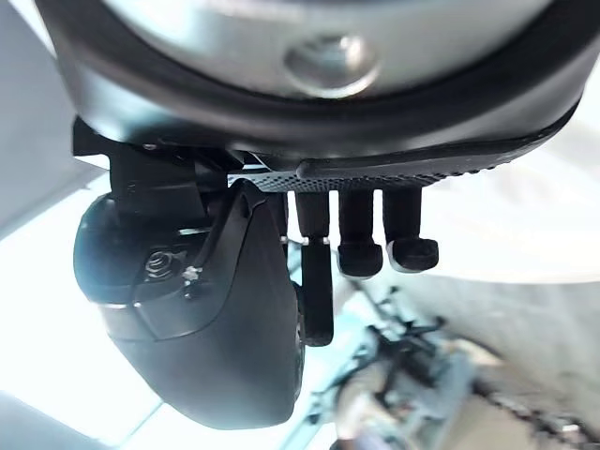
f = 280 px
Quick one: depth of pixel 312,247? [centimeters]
13.9cm
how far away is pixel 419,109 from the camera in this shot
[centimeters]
4.7cm
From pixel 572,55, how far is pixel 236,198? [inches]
2.5in
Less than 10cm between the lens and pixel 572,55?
yes
